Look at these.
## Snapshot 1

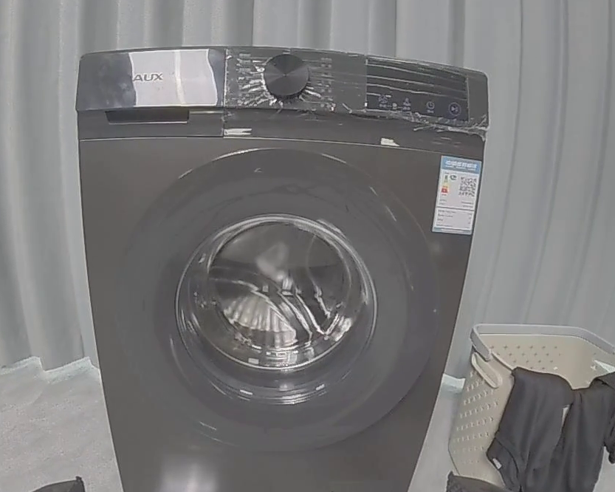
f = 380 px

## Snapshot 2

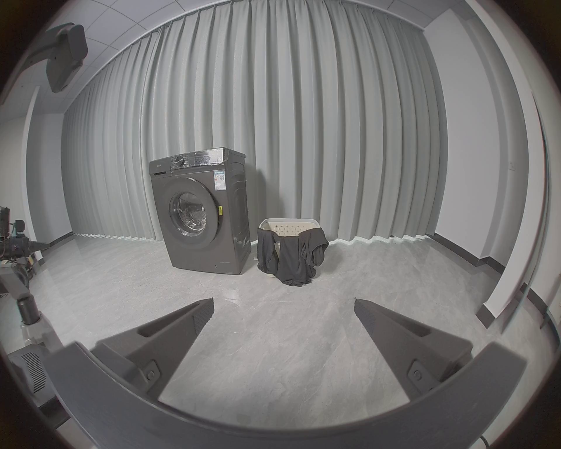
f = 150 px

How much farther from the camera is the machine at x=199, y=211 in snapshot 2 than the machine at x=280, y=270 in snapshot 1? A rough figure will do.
39 centimetres
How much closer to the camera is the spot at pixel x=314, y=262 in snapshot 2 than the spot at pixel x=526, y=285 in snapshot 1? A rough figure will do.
36 centimetres
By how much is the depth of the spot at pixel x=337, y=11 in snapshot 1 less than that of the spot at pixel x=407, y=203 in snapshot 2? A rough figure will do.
32 centimetres
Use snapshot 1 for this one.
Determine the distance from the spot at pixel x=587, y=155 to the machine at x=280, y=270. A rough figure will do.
119 centimetres
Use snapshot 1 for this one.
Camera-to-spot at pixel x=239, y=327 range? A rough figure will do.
58 centimetres
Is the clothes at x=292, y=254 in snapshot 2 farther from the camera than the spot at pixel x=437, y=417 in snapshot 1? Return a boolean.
false
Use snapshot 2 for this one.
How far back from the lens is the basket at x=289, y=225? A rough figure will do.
112 centimetres
